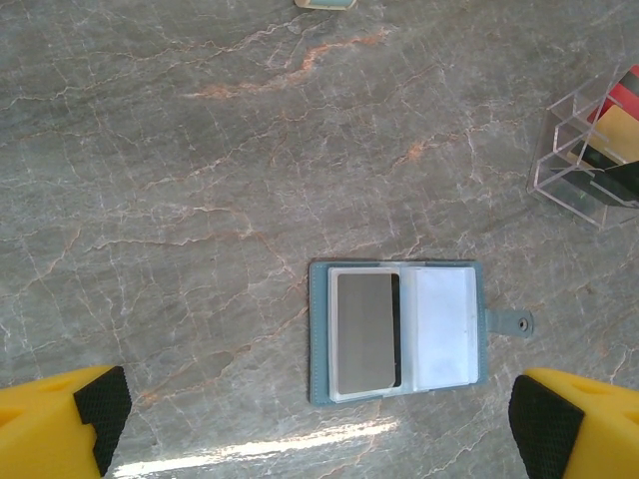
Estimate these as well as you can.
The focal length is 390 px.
Work out how far the point at (315,325) is from the camera's viewpoint.
A: 41.0cm
B: 28.3cm
B

Depth estimate for the open teal folding card holder @ (439,329), please.
A: 31.4cm
B: 59.0cm
C: 16.7cm
A

In terms of distance from the camera, does the point at (470,188) exceed the point at (159,218)?
A: Yes
B: No
A

How big is the depth gap between the point at (408,397) and the point at (170,325)?
A: 24.6cm
B: 5.7cm
C: 9.3cm
D: 15.1cm
B

How far is the point at (91,337) from me, looking through this camera?
A: 94.7cm
B: 47.5cm
C: 23.9cm
D: 188.6cm
C

